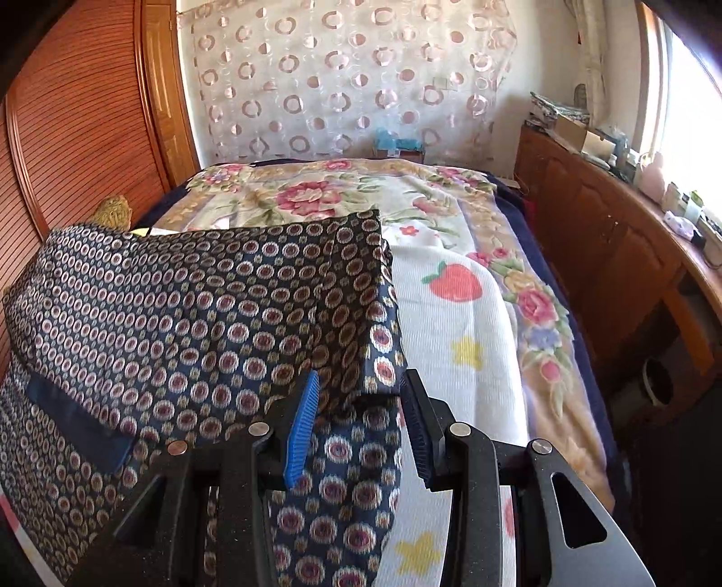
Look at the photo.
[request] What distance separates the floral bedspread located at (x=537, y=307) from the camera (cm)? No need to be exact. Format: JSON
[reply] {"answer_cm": 54}
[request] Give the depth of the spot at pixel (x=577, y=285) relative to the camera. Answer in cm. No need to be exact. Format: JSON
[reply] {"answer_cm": 109}
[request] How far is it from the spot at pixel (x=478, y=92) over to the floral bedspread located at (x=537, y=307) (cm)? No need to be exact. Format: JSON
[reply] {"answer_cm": 160}
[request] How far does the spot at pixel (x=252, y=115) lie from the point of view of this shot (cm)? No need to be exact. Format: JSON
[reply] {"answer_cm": 155}
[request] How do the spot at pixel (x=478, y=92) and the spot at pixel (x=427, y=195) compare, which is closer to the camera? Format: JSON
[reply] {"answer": "spot at pixel (x=427, y=195)"}
